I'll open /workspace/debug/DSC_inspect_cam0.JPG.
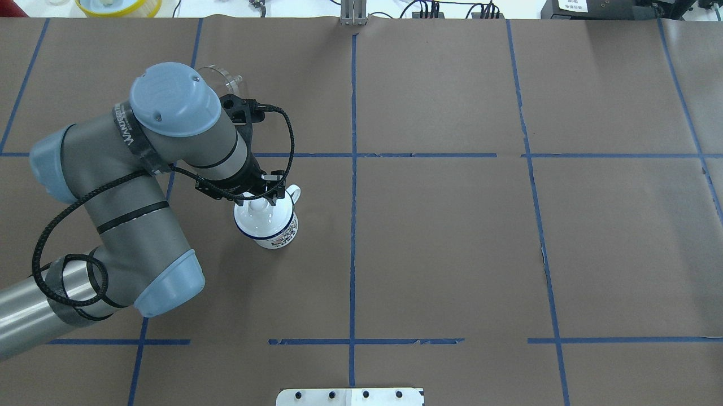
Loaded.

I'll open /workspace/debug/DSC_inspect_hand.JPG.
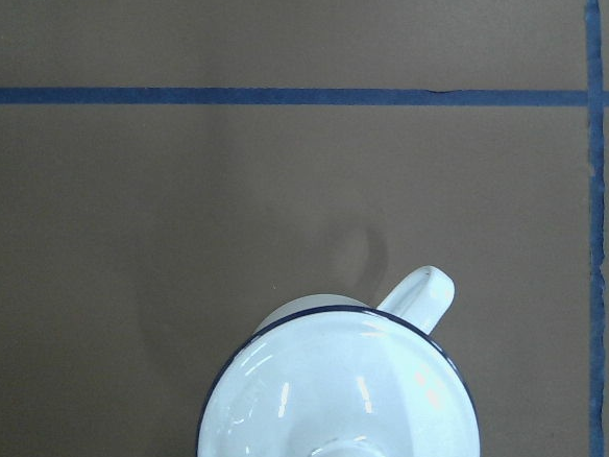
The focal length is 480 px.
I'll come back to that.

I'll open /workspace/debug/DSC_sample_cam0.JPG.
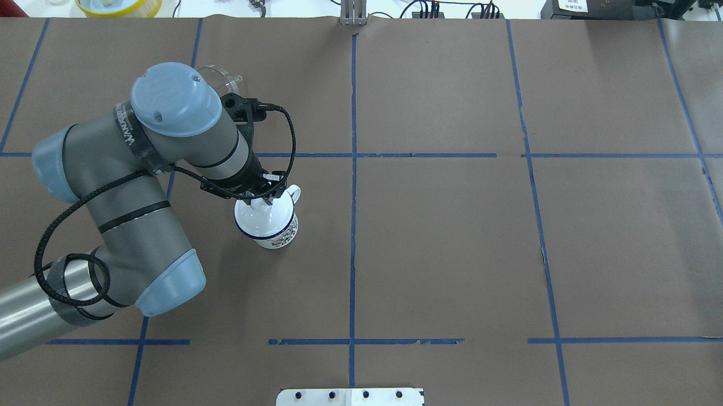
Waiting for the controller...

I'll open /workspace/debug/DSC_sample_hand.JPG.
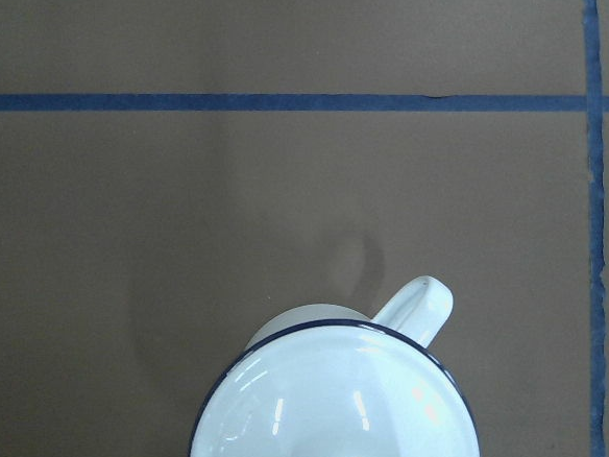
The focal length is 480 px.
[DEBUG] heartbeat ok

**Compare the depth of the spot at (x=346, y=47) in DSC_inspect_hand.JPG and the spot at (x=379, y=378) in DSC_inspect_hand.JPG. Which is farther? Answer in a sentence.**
Of the pair the spot at (x=346, y=47) in DSC_inspect_hand.JPG and the spot at (x=379, y=378) in DSC_inspect_hand.JPG, the one farther out is the spot at (x=346, y=47) in DSC_inspect_hand.JPG.

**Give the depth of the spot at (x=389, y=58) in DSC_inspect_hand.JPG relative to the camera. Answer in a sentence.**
Along the camera's viewing axis, the spot at (x=389, y=58) in DSC_inspect_hand.JPG is 291 mm out.

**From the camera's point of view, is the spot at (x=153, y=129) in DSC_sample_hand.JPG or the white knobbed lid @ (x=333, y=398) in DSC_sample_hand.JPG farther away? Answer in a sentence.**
Of the white knobbed lid @ (x=333, y=398) in DSC_sample_hand.JPG and the spot at (x=153, y=129) in DSC_sample_hand.JPG, the more distant from the viewpoint is the spot at (x=153, y=129) in DSC_sample_hand.JPG.

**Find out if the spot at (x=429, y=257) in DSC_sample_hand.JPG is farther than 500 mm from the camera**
no

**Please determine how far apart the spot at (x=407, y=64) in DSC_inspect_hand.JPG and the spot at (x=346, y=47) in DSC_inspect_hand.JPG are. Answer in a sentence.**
The 3D distance between the spot at (x=407, y=64) in DSC_inspect_hand.JPG and the spot at (x=346, y=47) in DSC_inspect_hand.JPG comes to 38 mm.

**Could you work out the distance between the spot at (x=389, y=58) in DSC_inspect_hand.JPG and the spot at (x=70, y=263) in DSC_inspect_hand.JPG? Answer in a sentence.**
Measured in 3D, the distance from the spot at (x=389, y=58) in DSC_inspect_hand.JPG to the spot at (x=70, y=263) in DSC_inspect_hand.JPG is 225 mm.

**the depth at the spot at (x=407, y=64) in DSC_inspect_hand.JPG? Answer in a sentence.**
Measured from the camera, the spot at (x=407, y=64) in DSC_inspect_hand.JPG is 292 mm away.

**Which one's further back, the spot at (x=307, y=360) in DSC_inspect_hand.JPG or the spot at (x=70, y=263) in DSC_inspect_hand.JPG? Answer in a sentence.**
As for the spot at (x=307, y=360) in DSC_inspect_hand.JPG and the spot at (x=70, y=263) in DSC_inspect_hand.JPG, the farther away is the spot at (x=70, y=263) in DSC_inspect_hand.JPG.

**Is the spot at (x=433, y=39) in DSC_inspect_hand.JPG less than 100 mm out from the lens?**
no

